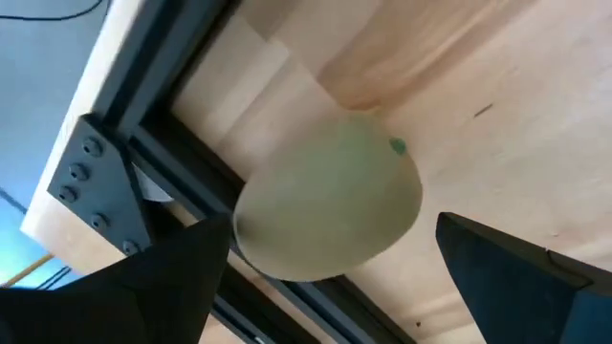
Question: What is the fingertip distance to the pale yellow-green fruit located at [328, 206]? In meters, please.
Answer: I'd put it at 0.017 meters.

